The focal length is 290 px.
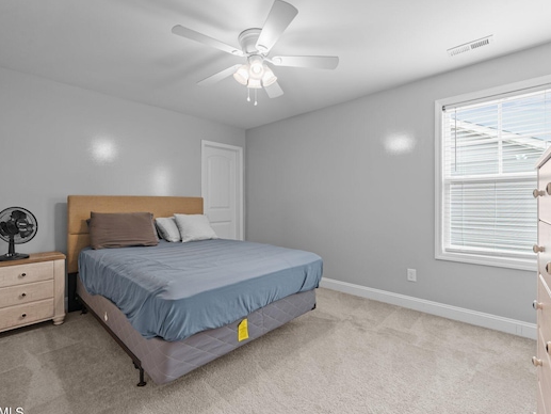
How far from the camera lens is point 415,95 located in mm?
3202

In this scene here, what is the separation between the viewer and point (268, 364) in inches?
82.5

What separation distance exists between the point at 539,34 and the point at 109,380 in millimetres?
4078

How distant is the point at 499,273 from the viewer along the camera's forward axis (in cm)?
274

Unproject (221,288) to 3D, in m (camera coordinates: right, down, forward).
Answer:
(-0.36, 0.53, 1.88)

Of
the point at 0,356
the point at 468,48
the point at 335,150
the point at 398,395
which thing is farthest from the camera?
the point at 335,150

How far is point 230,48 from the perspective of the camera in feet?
6.74

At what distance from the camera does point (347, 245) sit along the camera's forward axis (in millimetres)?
3811

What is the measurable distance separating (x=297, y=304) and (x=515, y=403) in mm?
1513

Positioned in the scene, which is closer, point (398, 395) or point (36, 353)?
point (398, 395)

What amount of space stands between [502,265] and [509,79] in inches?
66.1

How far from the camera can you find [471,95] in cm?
286

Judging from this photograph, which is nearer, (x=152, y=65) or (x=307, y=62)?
(x=307, y=62)

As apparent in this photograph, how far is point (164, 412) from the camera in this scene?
5.25 ft

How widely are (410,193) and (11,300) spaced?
13.2ft

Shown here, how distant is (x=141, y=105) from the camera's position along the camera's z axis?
3793mm

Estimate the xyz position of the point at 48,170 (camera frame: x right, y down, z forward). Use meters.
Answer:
(-2.47, -0.40, 3.07)

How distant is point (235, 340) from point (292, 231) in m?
2.56

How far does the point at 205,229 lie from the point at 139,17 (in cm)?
240

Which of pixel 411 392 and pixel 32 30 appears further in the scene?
pixel 32 30

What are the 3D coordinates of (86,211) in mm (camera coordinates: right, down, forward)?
(-2143, 54, 3216)

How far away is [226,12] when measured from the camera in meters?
2.01

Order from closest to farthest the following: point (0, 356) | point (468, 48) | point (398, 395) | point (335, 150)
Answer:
point (398, 395) → point (0, 356) → point (468, 48) → point (335, 150)
